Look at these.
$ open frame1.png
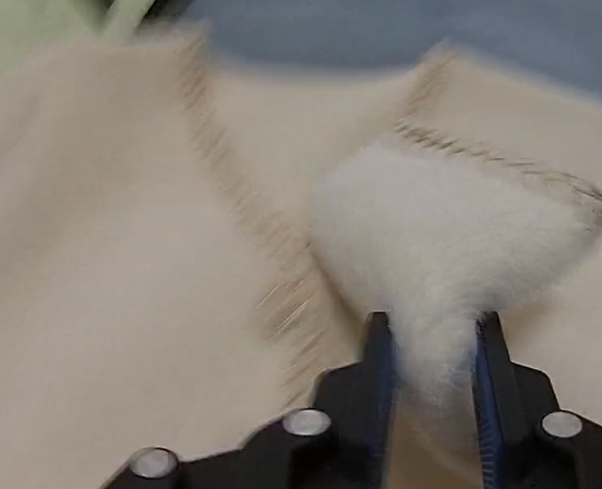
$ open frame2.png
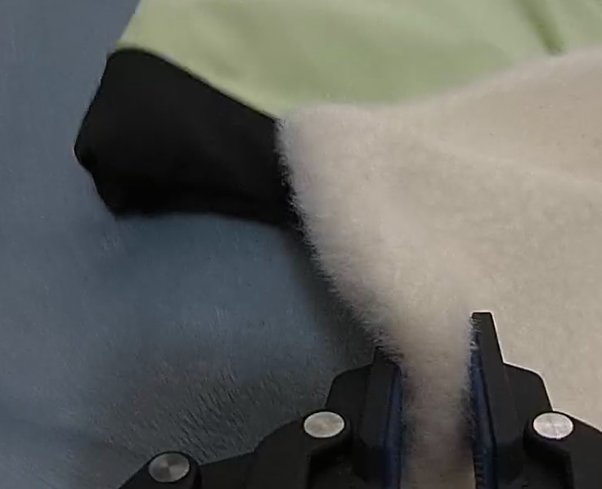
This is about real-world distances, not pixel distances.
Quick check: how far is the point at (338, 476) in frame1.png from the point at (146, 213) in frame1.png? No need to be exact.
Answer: 22 centimetres
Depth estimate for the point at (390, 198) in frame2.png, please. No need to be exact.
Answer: 13 centimetres
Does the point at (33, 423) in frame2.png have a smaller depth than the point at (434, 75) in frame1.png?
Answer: Yes
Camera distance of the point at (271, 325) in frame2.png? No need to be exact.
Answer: 17 centimetres
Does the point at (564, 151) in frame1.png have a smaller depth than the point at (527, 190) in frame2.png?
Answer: No
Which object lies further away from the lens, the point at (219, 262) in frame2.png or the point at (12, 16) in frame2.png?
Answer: The point at (12, 16) in frame2.png
